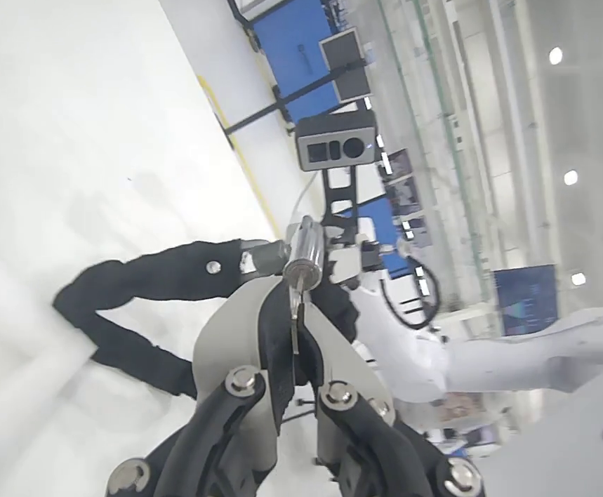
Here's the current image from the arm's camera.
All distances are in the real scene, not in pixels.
Input: How distant is pixel (116, 370) from pixel (422, 451)? A rough figure will do.
Output: around 27cm
Input: In this picture, how far from the camera is pixel (422, 451)? A rough figure will do.
Output: around 7cm
Input: What distance is pixel (210, 27) from the camera at? A rough figure will do.
Output: around 337cm
Input: Work out how far pixel (3, 308) is from the camera's viewpoint. A rough figure will do.
Output: around 17cm
